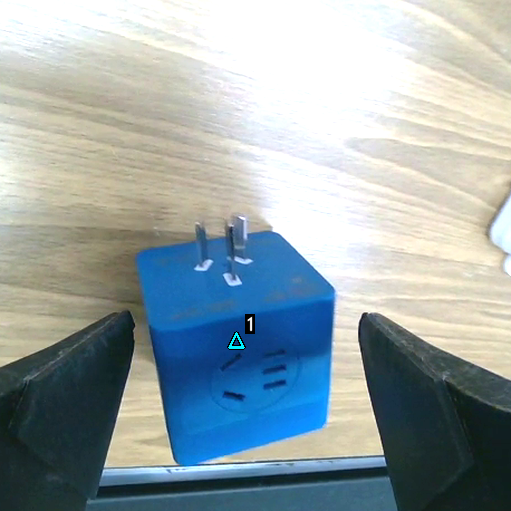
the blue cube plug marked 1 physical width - 5.5 centimetres
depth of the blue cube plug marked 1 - 12.8 centimetres
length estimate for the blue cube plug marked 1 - 8.4 centimetres
